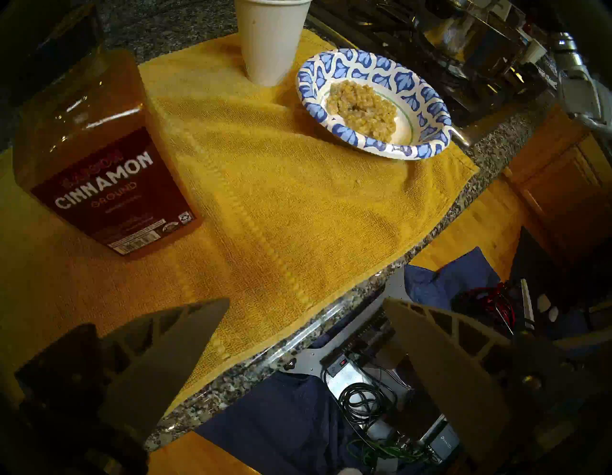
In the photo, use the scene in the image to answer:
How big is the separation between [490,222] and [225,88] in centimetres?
172.4

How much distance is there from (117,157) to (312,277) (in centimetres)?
15.5

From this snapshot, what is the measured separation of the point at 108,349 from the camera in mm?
53

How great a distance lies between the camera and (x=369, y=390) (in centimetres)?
84.6

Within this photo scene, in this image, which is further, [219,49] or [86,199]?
[219,49]

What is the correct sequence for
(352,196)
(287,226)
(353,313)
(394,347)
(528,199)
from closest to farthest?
(287,226)
(352,196)
(394,347)
(353,313)
(528,199)

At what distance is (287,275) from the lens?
0.19 meters

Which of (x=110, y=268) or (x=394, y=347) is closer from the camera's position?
(x=110, y=268)

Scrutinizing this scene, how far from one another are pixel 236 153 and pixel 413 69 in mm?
299

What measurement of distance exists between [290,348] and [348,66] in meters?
0.33

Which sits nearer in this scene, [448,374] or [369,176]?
[448,374]

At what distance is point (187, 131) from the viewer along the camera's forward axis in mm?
222

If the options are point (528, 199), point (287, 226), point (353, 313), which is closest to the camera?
point (287, 226)

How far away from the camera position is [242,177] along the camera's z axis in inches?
8.67

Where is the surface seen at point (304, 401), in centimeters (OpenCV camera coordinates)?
(-0.2, 64.7, 86.1)

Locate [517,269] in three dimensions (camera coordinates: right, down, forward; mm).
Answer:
(1373, 201, 1303)

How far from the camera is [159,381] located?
6.1 cm

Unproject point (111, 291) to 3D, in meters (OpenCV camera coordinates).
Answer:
(-0.154, 0.042, 0.163)

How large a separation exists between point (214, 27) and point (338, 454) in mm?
1326

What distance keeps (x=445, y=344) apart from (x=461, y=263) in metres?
1.42

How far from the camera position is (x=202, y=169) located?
215 millimetres

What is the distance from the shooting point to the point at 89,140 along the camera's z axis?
79 millimetres

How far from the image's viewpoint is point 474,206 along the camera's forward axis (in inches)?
55.24
